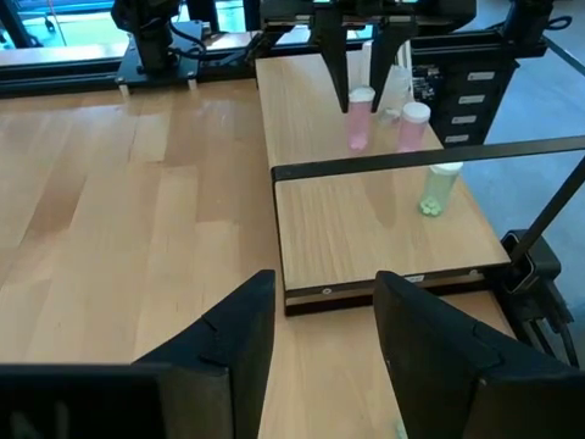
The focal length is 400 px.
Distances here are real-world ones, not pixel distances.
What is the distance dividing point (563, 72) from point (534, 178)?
112.0cm

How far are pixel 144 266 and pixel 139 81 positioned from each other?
35.3cm

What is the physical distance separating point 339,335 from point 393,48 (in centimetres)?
26.2

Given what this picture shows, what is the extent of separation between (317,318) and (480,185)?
154.8cm

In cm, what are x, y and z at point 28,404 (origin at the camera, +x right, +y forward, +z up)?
(-2.4, 3.5, -1.7)

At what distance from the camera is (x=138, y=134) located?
0.557m

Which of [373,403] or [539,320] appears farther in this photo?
[539,320]

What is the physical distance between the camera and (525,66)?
240.9 centimetres

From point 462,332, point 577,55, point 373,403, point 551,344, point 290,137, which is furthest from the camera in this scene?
point 577,55

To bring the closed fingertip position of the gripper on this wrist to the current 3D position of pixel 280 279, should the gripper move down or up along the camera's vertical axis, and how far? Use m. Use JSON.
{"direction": "down", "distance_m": 0.039}

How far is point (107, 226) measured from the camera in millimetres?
440

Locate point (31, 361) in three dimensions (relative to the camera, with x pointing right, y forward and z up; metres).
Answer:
(-0.226, 0.336, -0.123)

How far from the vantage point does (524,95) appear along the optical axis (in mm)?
2176

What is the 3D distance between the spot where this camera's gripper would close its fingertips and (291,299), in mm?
235

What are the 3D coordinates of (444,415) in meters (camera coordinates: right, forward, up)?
(0.026, 0.068, -0.034)

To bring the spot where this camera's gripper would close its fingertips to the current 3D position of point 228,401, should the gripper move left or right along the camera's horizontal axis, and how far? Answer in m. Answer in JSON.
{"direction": "left", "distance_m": 0.019}

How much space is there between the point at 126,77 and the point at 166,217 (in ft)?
1.002

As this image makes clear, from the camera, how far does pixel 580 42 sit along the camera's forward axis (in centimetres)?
263.8

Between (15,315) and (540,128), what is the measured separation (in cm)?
225.8

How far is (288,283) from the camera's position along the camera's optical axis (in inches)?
13.05

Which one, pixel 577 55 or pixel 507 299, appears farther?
pixel 577 55

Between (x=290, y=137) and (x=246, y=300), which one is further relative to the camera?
(x=290, y=137)

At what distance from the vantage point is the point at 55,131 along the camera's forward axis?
567 mm

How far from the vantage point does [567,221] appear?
1534 millimetres

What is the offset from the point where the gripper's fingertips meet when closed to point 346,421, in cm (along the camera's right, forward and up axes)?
(3.2, 19.1, -13.5)

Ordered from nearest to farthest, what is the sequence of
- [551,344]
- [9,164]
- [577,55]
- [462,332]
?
[462,332] → [551,344] → [9,164] → [577,55]

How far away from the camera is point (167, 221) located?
1.458ft
